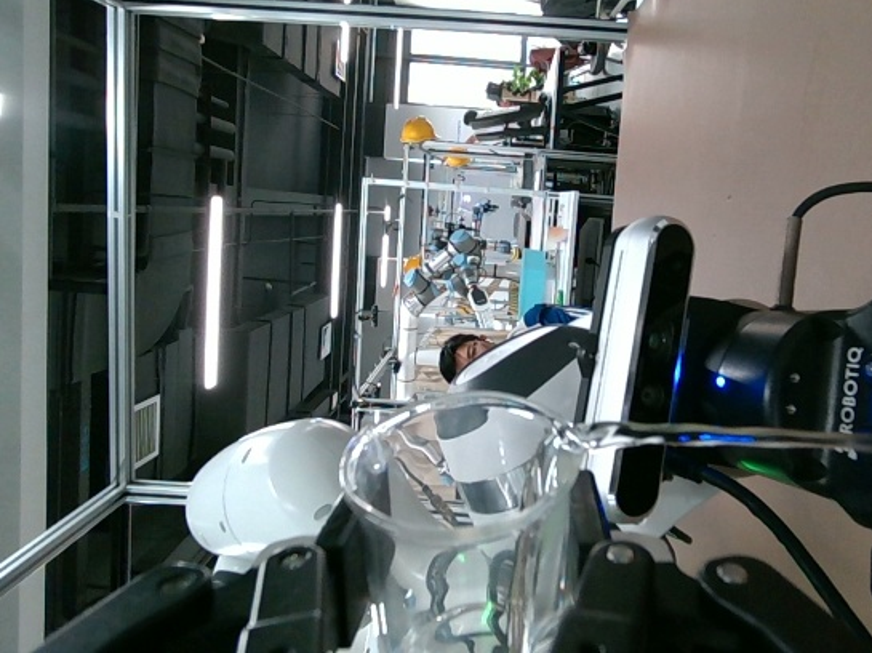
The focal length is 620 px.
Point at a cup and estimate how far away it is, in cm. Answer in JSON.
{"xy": [456, 485], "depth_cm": 15.7}
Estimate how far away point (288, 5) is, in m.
1.349
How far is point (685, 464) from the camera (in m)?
0.240
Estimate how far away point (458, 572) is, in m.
0.126
